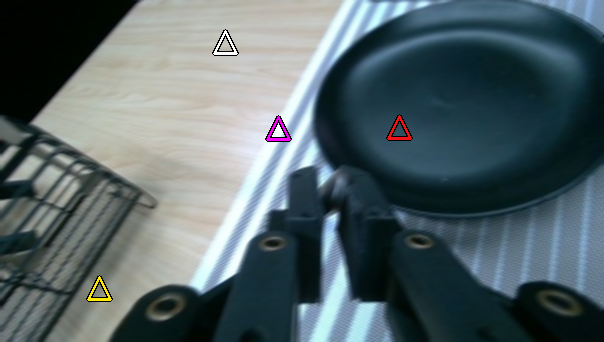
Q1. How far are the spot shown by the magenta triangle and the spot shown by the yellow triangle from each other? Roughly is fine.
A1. 233 mm

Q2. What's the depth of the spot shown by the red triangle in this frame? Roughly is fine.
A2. 257 mm

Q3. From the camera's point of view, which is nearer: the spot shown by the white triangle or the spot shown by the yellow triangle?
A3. the spot shown by the yellow triangle

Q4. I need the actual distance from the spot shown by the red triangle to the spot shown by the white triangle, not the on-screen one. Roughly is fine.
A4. 300 mm

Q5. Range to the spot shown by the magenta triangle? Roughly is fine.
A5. 317 mm

